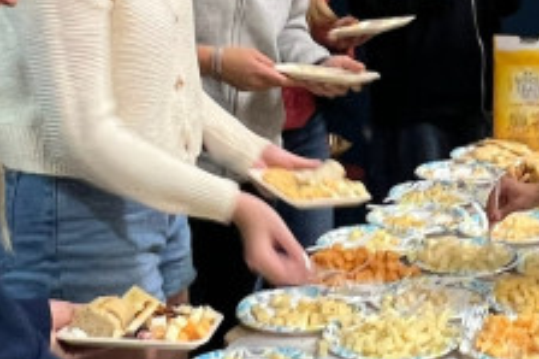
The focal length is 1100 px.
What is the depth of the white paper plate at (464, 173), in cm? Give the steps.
Edge pixels: (416, 170), (502, 174)
Physical span ≈ 26.0 cm
Span in pixels = √((502 - 416)² + (174 - 170)²) = 86 px
Depth = focal length × physical span / span in pixels = 1100 × 26.0 / 86 = 332.6 cm
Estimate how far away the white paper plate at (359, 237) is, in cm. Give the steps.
Edge pixels: (316, 241), (408, 243)
Physical span ≈ 22.5 cm
Span in pixels = √((408 - 316)² + (243 - 241)²) = 92 px
Depth = focal length × physical span / span in pixels = 1100 × 22.5 / 92 = 269.0 cm
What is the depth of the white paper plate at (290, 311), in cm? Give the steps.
Edge pixels: (237, 308), (359, 308)
Physical span ≈ 25.1 cm
Span in pixels = 359 - 237 = 122 px
Depth = focal length × physical span / span in pixels = 1100 × 25.1 / 122 = 226.3 cm
